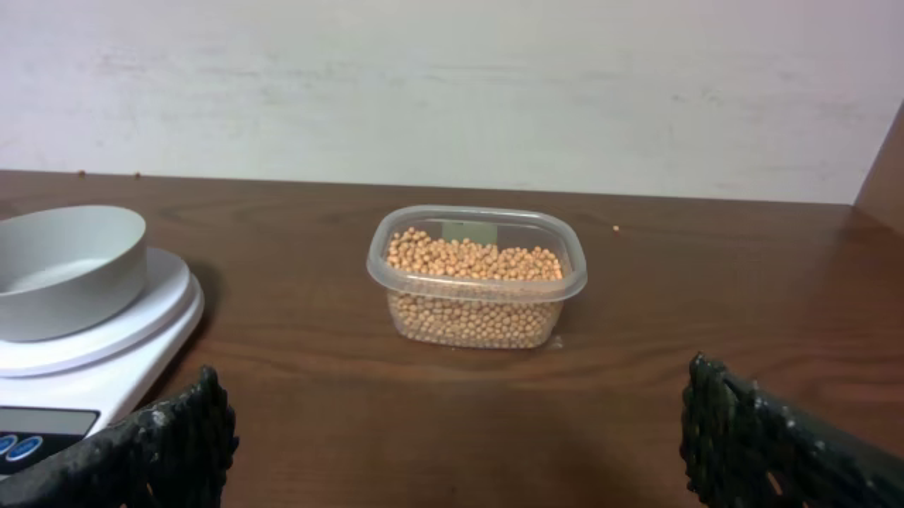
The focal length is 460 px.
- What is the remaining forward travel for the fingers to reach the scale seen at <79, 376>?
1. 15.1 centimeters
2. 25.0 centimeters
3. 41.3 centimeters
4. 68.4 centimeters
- 1
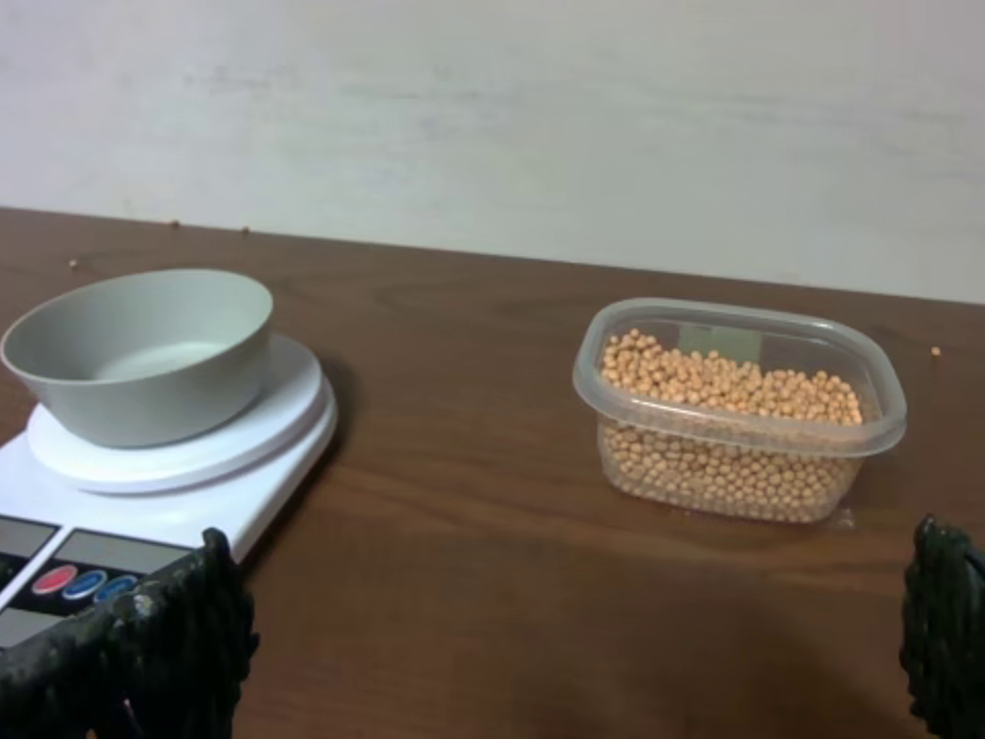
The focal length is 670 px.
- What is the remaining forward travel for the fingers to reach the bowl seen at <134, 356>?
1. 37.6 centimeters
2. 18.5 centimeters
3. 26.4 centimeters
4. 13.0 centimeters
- 3
